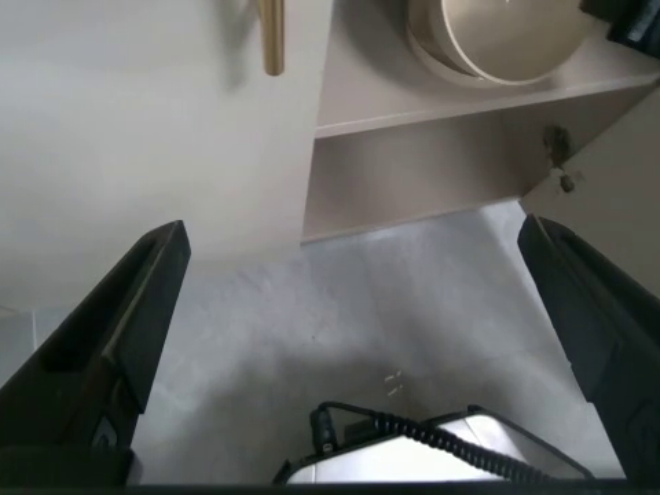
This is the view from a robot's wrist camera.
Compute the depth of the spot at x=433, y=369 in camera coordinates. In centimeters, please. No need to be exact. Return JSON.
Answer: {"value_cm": 77}
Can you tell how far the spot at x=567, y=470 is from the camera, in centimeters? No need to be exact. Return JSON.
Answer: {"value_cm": 52}
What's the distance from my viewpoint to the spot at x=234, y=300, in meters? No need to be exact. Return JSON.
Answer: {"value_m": 0.74}
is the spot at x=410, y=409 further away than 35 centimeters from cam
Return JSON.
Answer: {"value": true}
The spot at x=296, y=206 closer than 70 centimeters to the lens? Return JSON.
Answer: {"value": true}
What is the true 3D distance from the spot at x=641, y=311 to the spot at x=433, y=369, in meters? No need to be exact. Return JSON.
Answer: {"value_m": 0.71}
